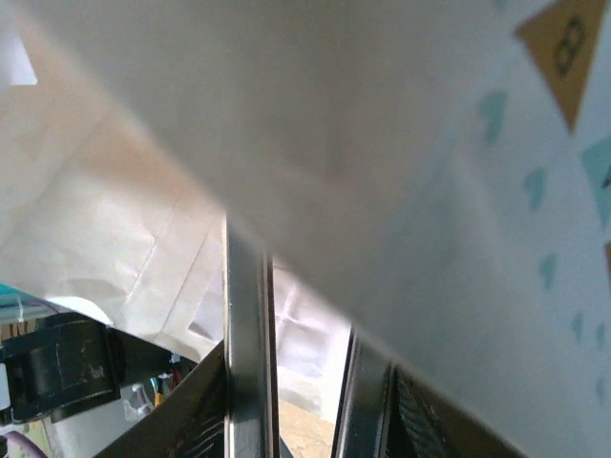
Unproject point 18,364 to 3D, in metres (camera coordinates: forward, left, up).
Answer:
(0.295, 0.228, -0.110)

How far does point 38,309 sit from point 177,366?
1.226ft

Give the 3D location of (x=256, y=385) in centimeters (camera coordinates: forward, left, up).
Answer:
(7.3, 1.0, -3.1)

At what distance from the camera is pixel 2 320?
0.573 meters

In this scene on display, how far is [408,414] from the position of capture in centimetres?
6.0

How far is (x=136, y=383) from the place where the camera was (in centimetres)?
37.5

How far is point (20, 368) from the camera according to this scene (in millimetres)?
294

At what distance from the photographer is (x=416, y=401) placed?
6.1cm

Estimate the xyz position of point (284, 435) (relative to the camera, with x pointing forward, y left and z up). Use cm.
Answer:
(31.4, 1.7, -17.6)

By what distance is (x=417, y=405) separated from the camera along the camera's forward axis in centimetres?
6.1

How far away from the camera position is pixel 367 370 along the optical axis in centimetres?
7.3

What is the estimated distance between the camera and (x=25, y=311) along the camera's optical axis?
599 millimetres

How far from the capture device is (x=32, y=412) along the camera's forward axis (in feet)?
0.948

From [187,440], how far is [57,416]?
0.341 metres
